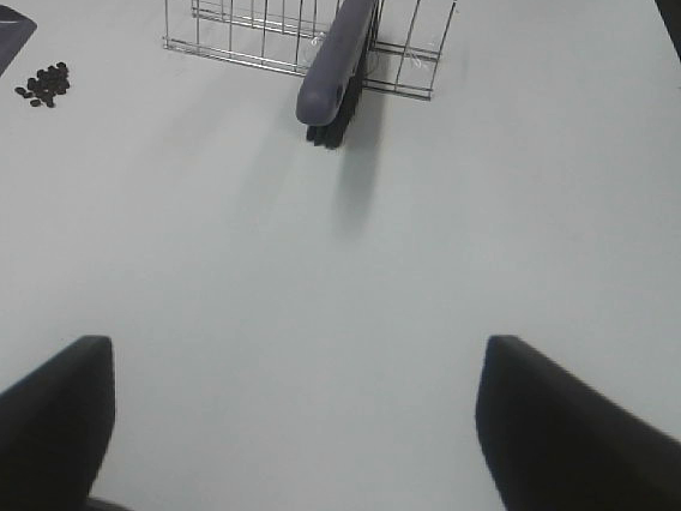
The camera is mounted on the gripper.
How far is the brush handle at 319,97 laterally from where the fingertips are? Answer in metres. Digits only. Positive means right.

+0.020

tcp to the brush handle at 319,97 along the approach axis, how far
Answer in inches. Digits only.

11.6

